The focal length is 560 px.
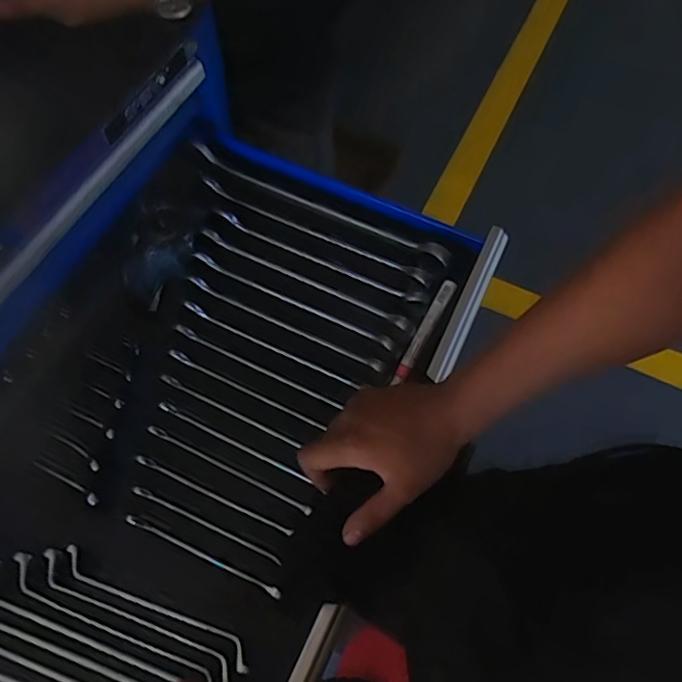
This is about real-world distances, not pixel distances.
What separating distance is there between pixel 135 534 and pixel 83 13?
479 mm

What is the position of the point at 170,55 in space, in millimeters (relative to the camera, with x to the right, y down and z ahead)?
(-170, -283, 554)

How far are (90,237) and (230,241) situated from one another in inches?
6.01

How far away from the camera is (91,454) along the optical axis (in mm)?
511

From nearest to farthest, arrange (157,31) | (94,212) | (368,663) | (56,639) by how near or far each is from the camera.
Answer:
(56,639)
(157,31)
(94,212)
(368,663)

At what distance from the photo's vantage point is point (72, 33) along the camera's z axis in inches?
20.75

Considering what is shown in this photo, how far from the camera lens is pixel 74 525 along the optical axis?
1.581 ft

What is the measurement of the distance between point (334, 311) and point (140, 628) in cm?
33.5

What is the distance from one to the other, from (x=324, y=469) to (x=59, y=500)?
0.794 feet

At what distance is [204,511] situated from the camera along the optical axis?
1.622 feet

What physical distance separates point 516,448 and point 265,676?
0.315m

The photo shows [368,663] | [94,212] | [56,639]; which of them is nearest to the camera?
[56,639]

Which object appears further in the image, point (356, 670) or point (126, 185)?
point (356, 670)

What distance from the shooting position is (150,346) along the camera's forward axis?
0.560 meters

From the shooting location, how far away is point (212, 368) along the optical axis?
0.554 m

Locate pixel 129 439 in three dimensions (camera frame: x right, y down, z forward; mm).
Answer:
(-195, 91, 515)

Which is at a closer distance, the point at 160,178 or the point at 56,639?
the point at 56,639

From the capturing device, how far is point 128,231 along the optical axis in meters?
0.624

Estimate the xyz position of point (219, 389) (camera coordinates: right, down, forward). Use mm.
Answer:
(-118, 47, 544)

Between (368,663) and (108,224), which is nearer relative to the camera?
(108,224)

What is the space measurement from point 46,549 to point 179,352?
20.4 centimetres

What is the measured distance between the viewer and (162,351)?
0.552 metres

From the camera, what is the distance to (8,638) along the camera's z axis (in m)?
0.441
